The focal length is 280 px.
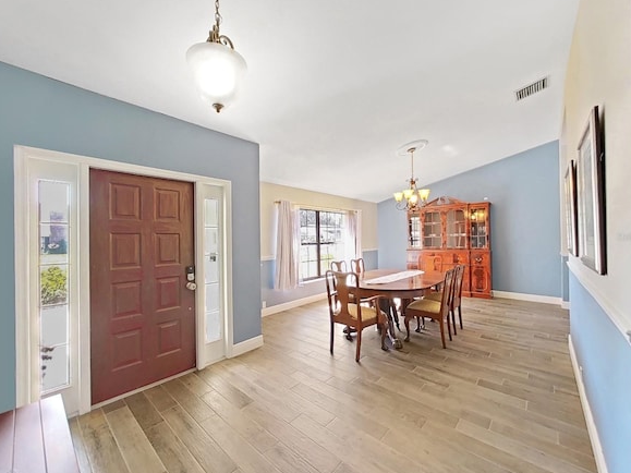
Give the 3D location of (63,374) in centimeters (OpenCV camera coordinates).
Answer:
(-188, 103, 204)

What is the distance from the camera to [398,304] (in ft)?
16.0

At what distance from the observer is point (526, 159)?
5353 millimetres

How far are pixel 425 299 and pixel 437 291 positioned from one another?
42 centimetres

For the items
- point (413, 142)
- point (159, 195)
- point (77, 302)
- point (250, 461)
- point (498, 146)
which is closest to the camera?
point (250, 461)

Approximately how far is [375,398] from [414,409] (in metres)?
0.30

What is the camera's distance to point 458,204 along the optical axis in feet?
18.9

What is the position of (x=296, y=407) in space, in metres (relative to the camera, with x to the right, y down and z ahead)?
(-0.15, 1.33, 2.18)

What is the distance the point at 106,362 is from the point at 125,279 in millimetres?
667

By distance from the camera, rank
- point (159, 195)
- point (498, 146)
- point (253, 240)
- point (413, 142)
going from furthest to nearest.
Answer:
point (498, 146) → point (413, 142) → point (253, 240) → point (159, 195)

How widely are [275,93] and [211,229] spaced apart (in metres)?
1.49

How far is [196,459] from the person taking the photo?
1.66 meters

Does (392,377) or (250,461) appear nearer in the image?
(250,461)

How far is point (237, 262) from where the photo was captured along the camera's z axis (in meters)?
3.10

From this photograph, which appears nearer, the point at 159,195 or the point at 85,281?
the point at 85,281

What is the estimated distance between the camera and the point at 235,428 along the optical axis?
1926 mm

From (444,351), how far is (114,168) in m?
3.66

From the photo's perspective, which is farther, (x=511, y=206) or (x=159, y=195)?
(x=511, y=206)

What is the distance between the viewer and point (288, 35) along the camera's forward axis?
1745mm

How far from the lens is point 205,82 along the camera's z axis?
1.11 meters

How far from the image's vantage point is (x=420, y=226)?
20.4ft

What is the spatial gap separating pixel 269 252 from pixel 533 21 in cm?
409

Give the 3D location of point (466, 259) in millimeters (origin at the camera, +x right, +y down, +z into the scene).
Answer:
(3002, 466, 5644)
